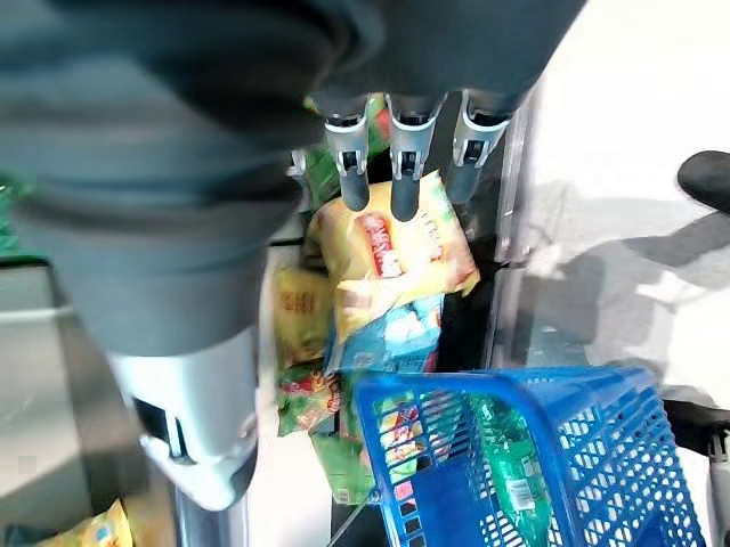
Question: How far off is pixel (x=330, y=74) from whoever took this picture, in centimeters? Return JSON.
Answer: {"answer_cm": 7.0}

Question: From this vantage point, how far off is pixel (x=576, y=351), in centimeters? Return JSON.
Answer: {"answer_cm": 61.3}

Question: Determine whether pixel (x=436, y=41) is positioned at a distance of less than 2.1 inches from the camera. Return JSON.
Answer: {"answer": false}

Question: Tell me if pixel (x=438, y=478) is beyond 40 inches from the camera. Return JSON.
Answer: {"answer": false}

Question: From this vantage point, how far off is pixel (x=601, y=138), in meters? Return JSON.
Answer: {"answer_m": 0.552}

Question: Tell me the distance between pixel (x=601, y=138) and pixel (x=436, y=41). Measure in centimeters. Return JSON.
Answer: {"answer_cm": 63.6}

